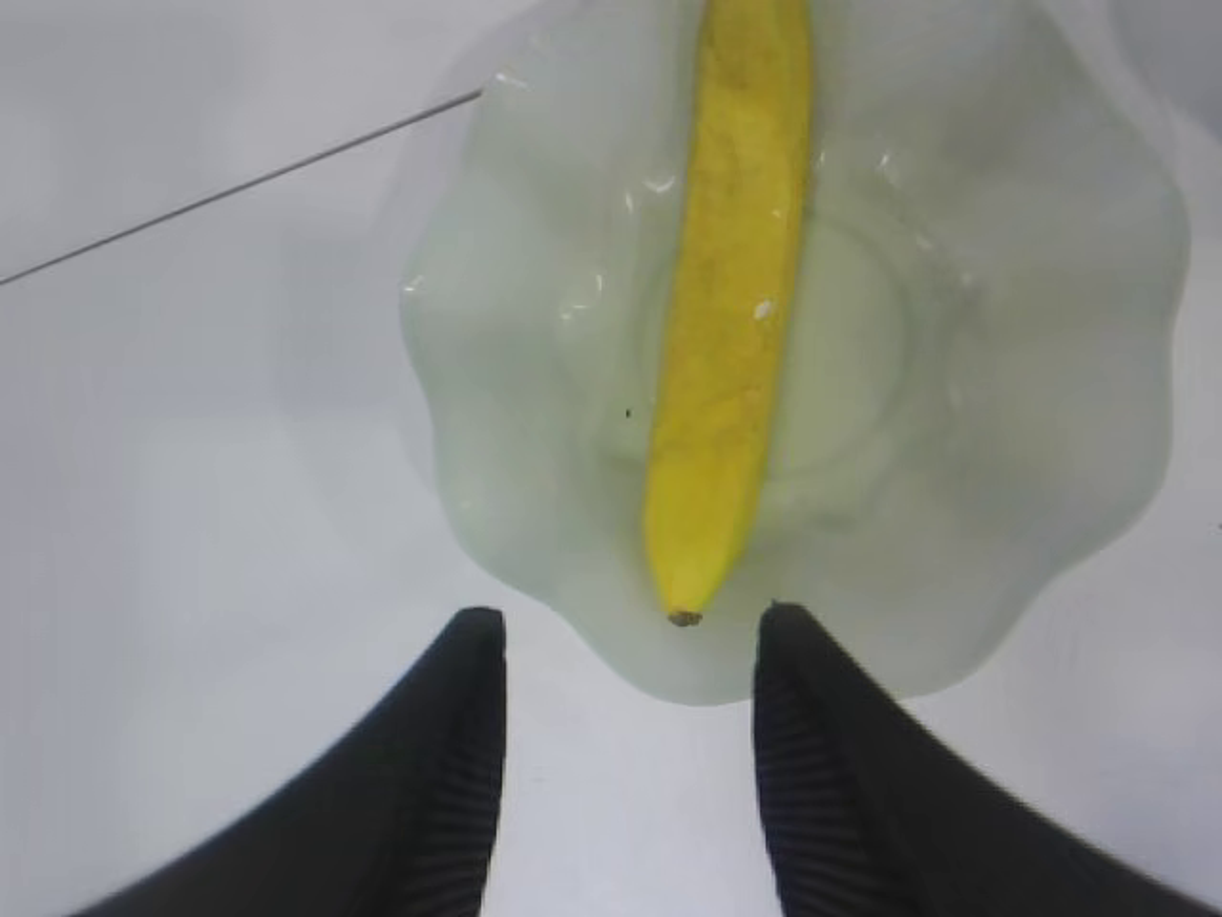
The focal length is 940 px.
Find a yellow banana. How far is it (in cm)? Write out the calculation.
Pixel: (728, 327)
Endpoints: (671, 304), (789, 318)
Span in pixels = √((789 - 671)² + (318 - 304)²) = 119 px
True span ≈ 3.7 cm
Depth = focal length × true span / span in pixels = 940 × 3.7 / 119 = 29.2 cm
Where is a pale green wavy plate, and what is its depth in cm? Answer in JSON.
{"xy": [993, 381], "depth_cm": 29.3}
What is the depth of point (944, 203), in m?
0.300
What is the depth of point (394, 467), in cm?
34.1
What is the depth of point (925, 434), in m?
0.304
